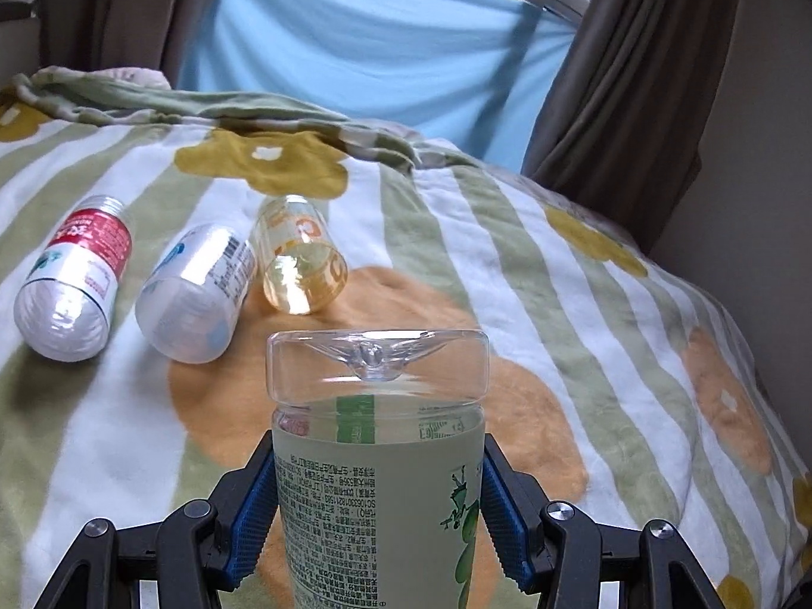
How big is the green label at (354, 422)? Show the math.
Actual span ≈ 1.1 cm
Opposite edges: (354, 396), (355, 443)
Span in pixels = √((355 - 354)² + (443 - 396)²) = 47 px
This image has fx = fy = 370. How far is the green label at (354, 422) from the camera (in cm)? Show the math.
Distance = focal length × actual span / span in pixels = 370 × 1.1 / 47 = 8.7 cm
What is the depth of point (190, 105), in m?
0.48
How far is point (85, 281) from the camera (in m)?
0.15
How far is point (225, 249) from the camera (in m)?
0.20
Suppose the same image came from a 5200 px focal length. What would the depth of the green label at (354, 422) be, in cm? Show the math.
Distance = focal length × actual span / span in pixels = 5200 × 1.1 / 47 = 121.7 cm
